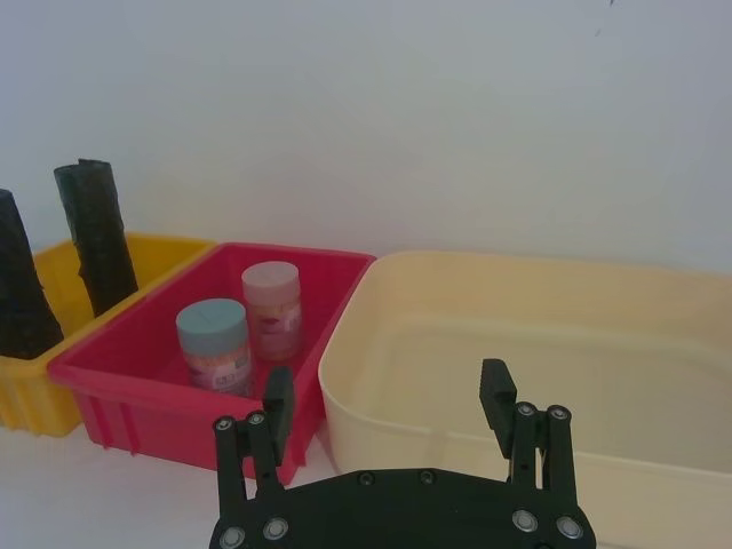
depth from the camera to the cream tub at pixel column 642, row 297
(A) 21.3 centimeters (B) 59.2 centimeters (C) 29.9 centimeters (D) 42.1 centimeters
(D) 42.1 centimeters
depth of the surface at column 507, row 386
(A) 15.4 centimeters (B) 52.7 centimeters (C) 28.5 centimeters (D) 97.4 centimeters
(A) 15.4 centimeters
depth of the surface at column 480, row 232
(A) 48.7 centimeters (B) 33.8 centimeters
(A) 48.7 centimeters
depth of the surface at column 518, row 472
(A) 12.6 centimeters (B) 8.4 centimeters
(A) 12.6 centimeters
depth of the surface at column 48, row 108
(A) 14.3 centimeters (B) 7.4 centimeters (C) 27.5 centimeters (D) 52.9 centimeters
(D) 52.9 centimeters
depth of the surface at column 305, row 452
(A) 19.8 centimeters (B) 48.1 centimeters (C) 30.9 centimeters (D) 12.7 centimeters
(C) 30.9 centimeters
